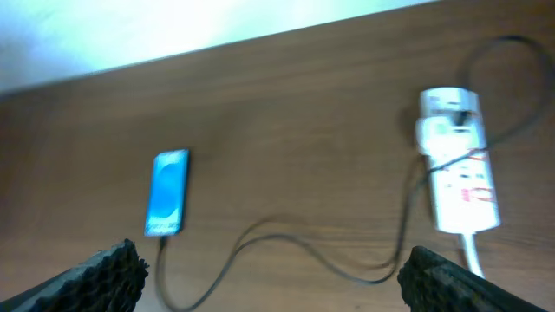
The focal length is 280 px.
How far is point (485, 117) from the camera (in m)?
0.409
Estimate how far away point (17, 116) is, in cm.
79.5
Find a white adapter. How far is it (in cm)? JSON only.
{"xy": [449, 125], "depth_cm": 36.5}
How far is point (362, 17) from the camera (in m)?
0.538
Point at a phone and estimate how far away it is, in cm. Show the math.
Location: (170, 165)
Edge pixels: (162, 235), (172, 151)
Size in the image = √((172 − 162)² + (235 − 151)²) = 85 px
True size ≈ 16.0 cm
Depth = focal length × true size ÷ size in the image = 280 × 16.0 ÷ 85 = 52.7 cm
